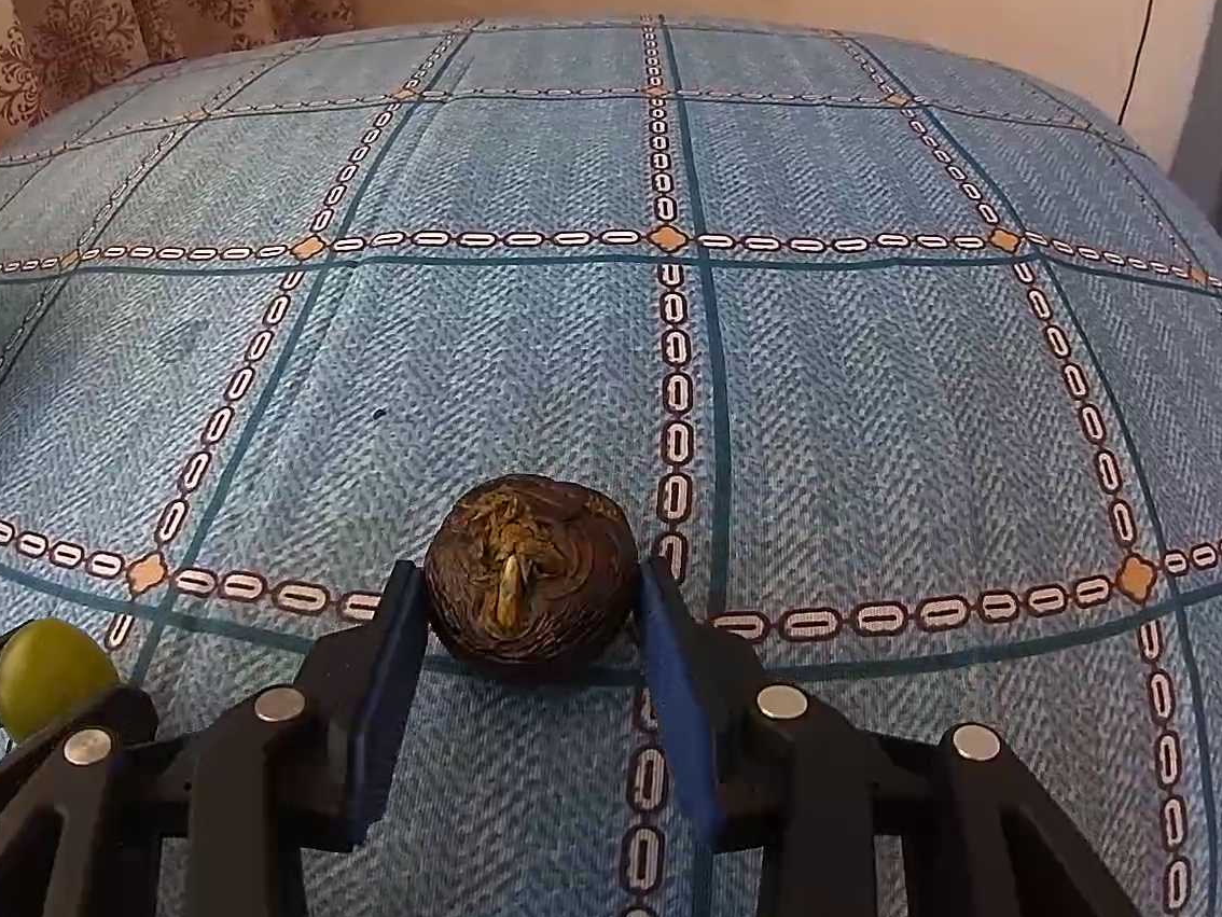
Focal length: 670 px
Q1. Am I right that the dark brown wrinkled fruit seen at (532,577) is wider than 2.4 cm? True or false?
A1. true

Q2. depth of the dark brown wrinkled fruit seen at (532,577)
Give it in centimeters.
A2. I'd say 10.8 cm.

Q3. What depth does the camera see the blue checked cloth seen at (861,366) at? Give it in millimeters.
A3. Its depth is about 171 mm.

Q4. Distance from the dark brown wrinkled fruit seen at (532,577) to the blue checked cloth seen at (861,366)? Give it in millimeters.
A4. Close to 119 mm.

